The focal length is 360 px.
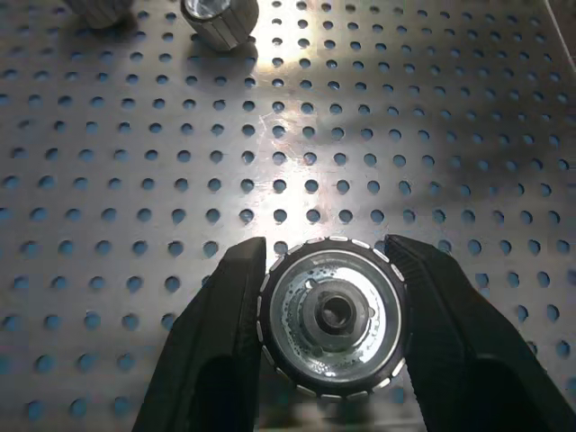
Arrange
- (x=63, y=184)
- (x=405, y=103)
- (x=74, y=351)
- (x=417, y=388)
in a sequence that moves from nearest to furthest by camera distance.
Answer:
(x=417, y=388), (x=74, y=351), (x=63, y=184), (x=405, y=103)

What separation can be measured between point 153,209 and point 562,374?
18.5 centimetres

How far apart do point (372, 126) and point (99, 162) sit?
131mm

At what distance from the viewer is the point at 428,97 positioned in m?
0.187

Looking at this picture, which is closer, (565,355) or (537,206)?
(565,355)

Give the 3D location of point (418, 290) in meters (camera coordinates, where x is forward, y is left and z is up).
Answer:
(0.083, -0.031, -0.017)

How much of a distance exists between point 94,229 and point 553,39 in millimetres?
277

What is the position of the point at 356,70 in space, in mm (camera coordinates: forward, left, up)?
(190, -37, 81)

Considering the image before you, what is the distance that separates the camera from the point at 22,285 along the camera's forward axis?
0.138 meters

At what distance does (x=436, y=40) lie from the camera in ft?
0.666

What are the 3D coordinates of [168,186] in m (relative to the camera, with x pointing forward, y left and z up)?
(0.157, 0.054, 0.015)

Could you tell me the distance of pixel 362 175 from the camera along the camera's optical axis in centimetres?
16.6

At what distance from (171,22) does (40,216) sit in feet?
0.405

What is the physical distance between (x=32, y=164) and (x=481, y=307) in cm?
18.2

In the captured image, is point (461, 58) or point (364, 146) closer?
point (364, 146)

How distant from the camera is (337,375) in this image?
0.081 metres

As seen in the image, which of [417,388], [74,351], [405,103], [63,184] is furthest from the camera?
[405,103]

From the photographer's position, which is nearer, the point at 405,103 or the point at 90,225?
the point at 90,225

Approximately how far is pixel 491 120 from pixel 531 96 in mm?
33

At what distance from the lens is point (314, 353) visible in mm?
83

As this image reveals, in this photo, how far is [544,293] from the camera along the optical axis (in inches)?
6.04

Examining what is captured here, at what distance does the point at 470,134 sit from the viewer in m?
0.180

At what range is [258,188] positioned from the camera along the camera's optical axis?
0.159 meters
